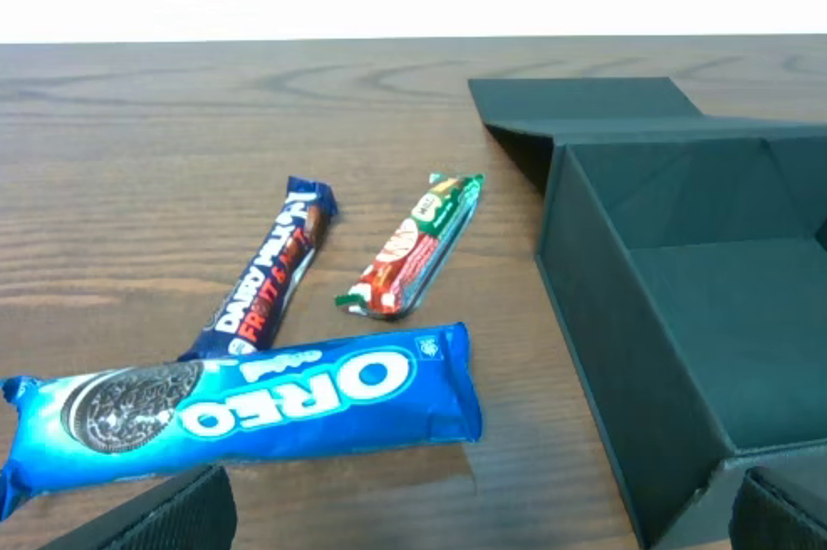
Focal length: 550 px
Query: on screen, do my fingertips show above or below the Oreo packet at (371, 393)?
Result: below
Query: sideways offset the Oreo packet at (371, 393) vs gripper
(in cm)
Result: 4 to the left
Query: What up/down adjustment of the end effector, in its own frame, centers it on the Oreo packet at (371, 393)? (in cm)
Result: 6 down
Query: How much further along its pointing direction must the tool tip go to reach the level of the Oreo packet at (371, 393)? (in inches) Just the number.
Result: 4
